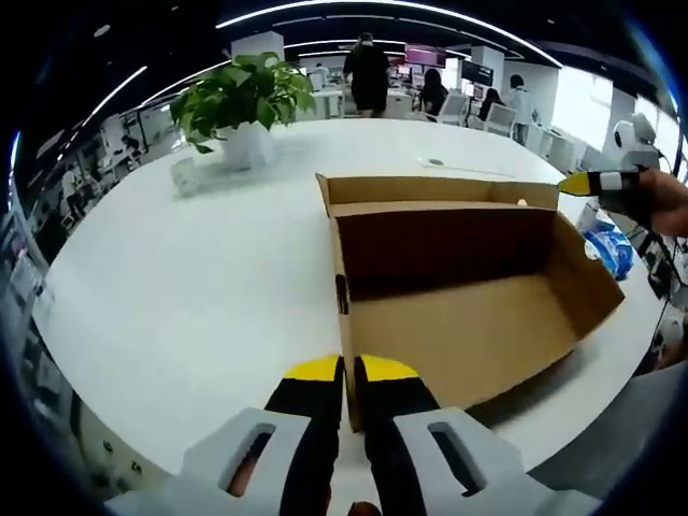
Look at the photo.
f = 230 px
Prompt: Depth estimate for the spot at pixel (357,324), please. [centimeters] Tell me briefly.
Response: Maybe 20 centimetres.

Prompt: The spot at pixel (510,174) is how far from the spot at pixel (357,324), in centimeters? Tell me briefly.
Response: Estimated: 60 centimetres.

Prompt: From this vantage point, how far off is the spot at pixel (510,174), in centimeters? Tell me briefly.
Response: The depth is 50 centimetres.

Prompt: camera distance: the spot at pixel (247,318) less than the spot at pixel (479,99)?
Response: Yes.

